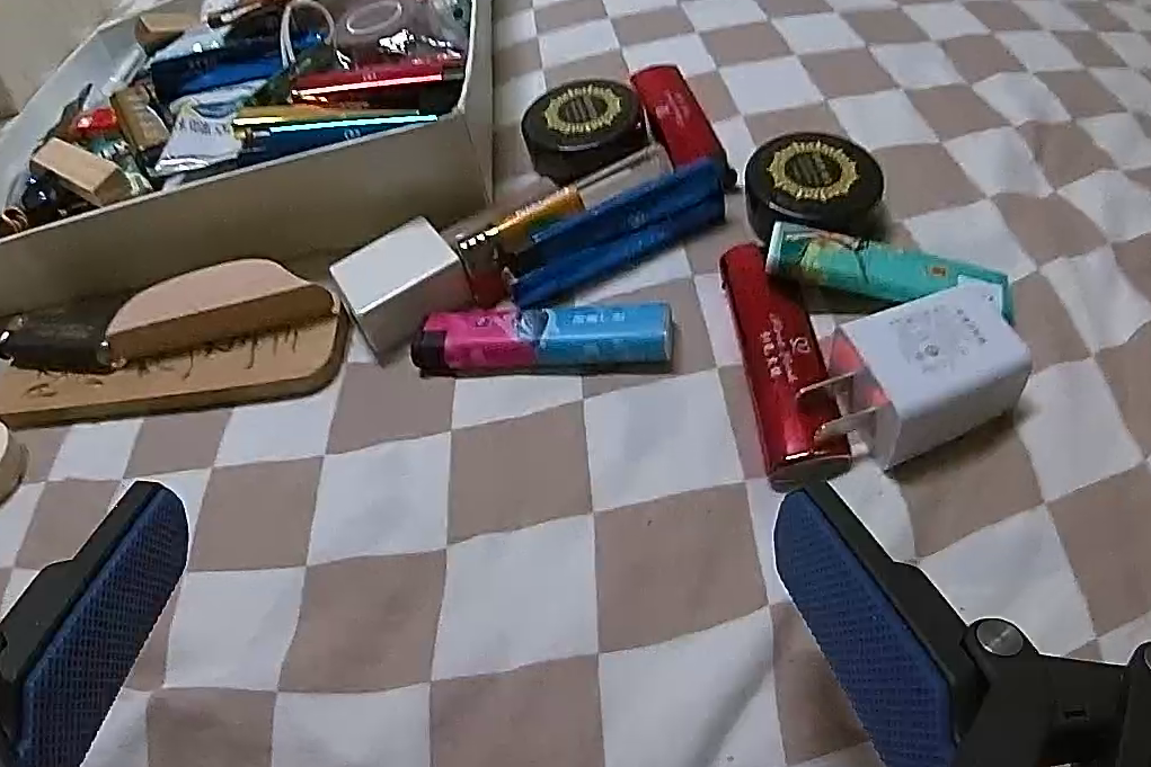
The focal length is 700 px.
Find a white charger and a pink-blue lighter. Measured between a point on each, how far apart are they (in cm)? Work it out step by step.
White charger: at (930, 377), depth ≈ 14.1 cm
Pink-blue lighter: at (547, 338), depth ≈ 20.2 cm
Offset across the image ≈ 8.8 cm
Depth offset = 20.2 - 14.1 = 6.1 cm
Total distance = sqrt(offset across the image^2 + depth offset^2) = sqrt(8.8^2 + 6.1^2) = 10.7 cm
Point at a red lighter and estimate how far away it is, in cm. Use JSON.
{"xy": [778, 377], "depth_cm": 17.3}
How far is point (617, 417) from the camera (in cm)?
18.8
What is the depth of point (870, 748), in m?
0.10
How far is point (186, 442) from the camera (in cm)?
21.7
